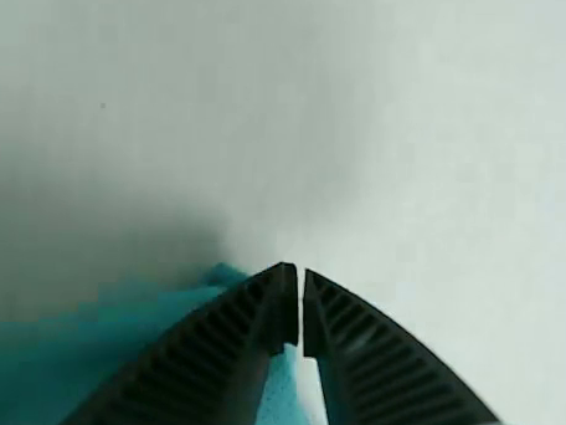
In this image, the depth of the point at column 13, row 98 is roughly 130 mm.
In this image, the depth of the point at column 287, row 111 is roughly 142 mm.
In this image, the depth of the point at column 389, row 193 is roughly 149 mm.
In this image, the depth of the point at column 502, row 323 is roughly 158 mm.
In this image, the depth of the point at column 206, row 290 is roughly 139 mm.
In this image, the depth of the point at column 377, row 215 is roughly 148 mm.
